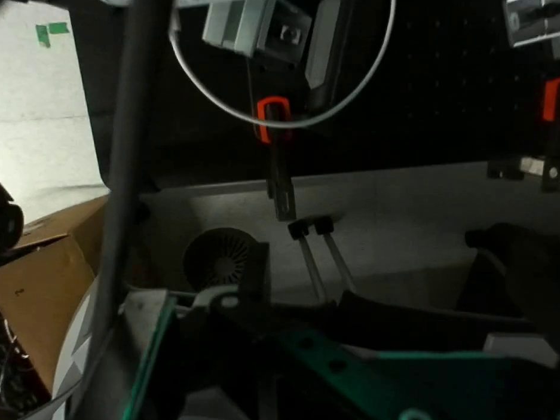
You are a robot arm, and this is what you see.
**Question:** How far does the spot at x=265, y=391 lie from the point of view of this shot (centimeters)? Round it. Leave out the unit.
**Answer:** 10

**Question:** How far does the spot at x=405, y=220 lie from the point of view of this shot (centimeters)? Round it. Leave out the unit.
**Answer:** 129

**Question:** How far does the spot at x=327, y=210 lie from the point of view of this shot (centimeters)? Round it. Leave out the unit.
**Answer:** 126

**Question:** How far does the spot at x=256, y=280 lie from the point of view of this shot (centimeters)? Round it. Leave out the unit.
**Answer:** 13

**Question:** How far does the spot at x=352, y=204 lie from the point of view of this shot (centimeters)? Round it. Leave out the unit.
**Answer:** 126

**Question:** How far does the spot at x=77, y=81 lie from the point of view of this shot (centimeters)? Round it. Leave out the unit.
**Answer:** 112

